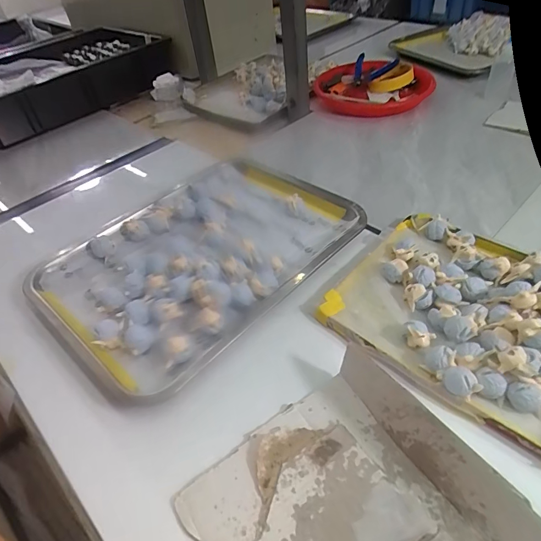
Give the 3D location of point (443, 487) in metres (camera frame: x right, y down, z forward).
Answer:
(0.122, 0.152, 0.281)

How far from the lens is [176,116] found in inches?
34.29

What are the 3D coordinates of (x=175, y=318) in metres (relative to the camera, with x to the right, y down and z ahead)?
(-0.096, 0.048, 0.406)

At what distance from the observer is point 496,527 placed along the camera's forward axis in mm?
253

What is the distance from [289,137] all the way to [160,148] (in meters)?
0.234

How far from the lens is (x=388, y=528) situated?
0.270 m

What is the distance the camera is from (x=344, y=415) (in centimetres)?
32.7

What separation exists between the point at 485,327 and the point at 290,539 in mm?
244

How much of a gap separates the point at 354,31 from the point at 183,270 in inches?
40.82

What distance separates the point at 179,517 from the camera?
28.8cm

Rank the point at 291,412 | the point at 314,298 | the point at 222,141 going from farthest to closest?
1. the point at 222,141
2. the point at 314,298
3. the point at 291,412

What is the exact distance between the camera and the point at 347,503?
0.284 metres

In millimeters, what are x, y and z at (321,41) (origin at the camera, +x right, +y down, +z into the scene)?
(141, -636, 1112)

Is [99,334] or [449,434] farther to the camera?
[99,334]

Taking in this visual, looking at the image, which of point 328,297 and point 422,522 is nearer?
point 422,522

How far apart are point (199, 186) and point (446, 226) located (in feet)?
1.099

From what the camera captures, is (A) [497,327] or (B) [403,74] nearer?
(A) [497,327]

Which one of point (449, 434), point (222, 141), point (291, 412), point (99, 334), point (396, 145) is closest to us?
point (449, 434)

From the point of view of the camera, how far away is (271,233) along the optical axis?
0.500 metres

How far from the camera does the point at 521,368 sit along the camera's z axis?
0.312 m

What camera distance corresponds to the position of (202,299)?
40.1cm

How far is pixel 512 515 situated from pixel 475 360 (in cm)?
12.2

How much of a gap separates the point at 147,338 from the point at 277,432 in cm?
15.8
